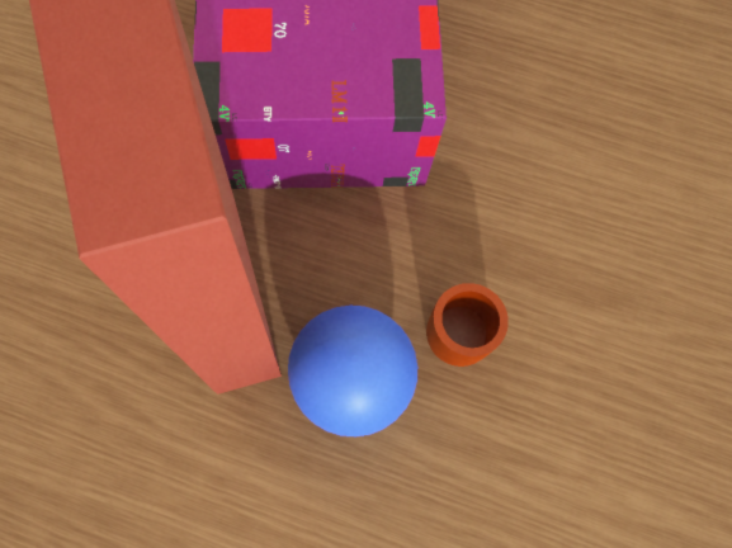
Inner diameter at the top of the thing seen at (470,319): 3 cm
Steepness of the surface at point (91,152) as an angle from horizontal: 0 deg
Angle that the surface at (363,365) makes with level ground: 9 deg
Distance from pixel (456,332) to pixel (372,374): 9 cm
